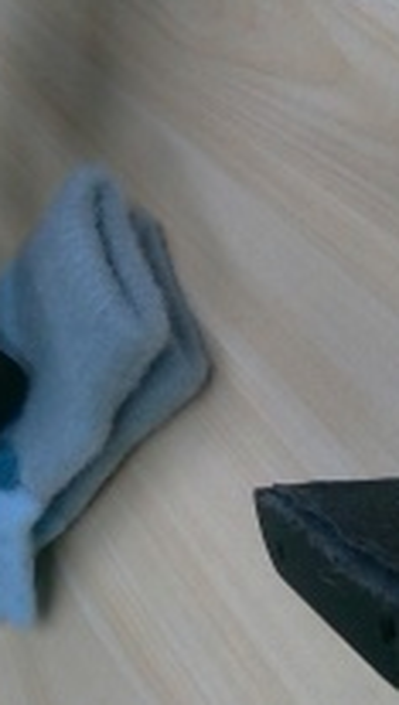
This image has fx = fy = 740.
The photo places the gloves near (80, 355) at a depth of 19 cm.
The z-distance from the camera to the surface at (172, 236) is 20 cm.
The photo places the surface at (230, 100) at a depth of 19 cm.
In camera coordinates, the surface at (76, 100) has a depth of 24 cm.
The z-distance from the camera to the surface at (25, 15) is 27 cm.
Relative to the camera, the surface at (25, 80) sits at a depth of 26 cm.
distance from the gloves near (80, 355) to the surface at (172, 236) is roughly 4 cm
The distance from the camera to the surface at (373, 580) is 7 cm.
